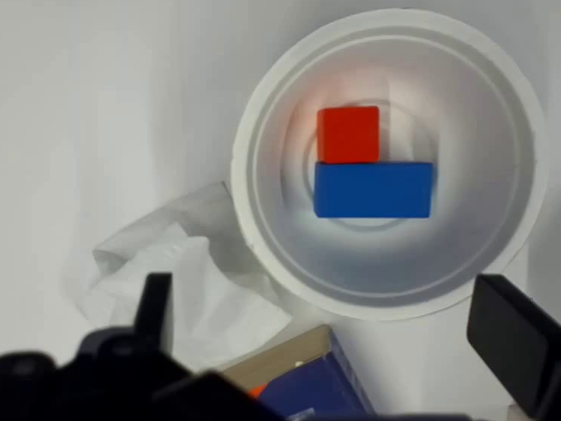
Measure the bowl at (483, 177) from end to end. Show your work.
True span: about 15.3 cm
Opposite edges: (229, 176), (539, 152)
Span in the image = sqrt((539 - 229)^2 + (176 - 152)^2) = 311 px
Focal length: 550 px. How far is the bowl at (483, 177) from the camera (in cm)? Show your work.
Depth = focal length * true span / span in the image = 550 * 15.3 / 311 = 27.1 cm
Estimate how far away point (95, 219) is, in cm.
35.9
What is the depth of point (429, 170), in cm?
29.7
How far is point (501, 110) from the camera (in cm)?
28.0
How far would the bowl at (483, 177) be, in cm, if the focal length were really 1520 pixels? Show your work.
Depth = focal length * true span / span in the image = 1520 * 15.3 / 311 = 74.8 cm
